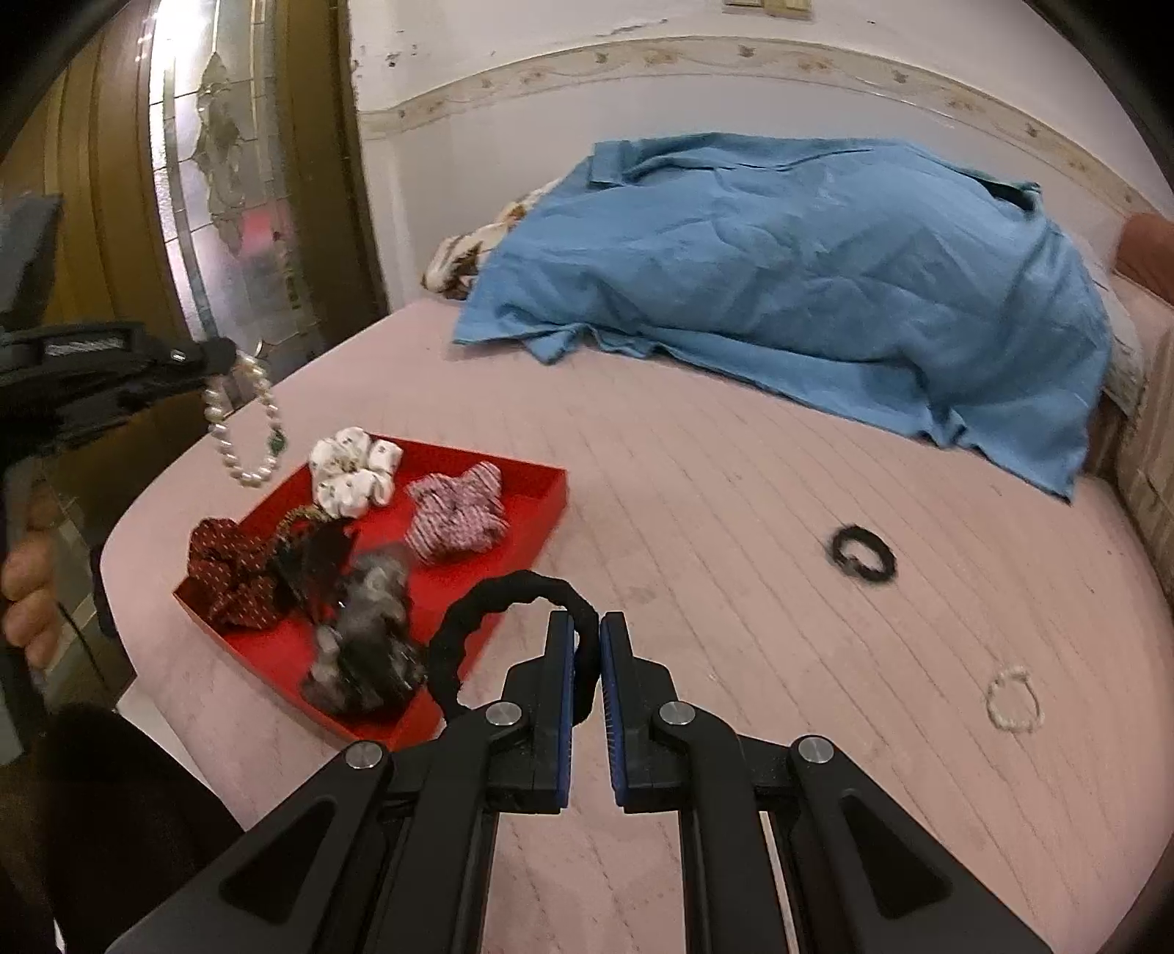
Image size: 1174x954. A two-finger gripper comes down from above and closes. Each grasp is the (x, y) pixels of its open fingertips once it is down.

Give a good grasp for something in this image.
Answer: [[401, 509], [511, 494]]

